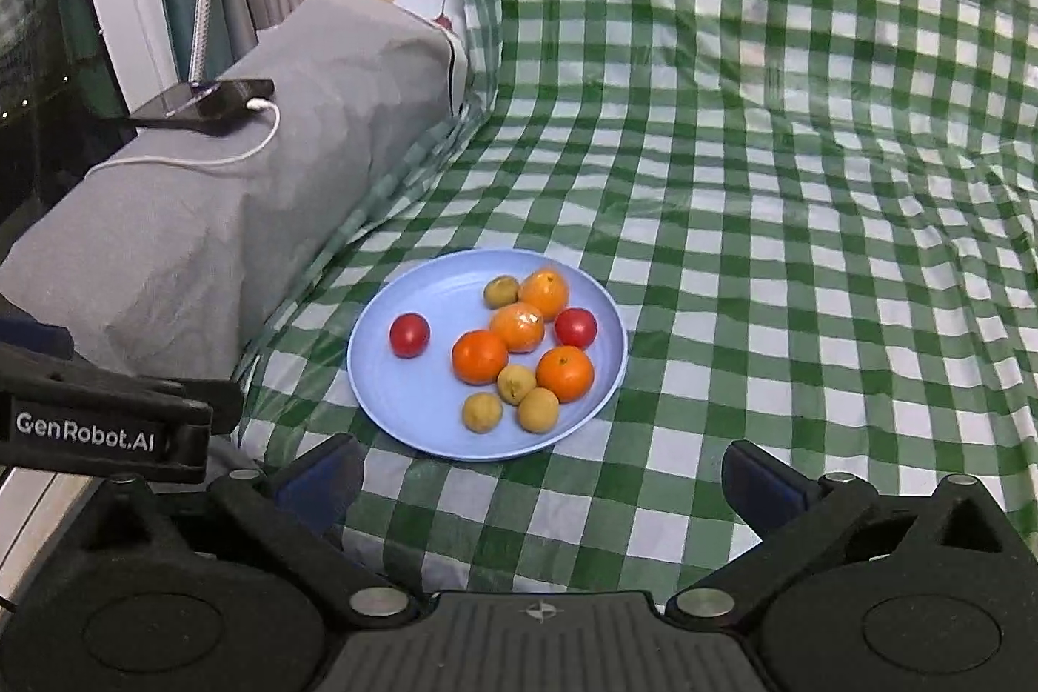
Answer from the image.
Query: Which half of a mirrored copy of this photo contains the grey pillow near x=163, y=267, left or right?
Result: right
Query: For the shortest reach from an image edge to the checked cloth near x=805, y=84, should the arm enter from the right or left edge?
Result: right
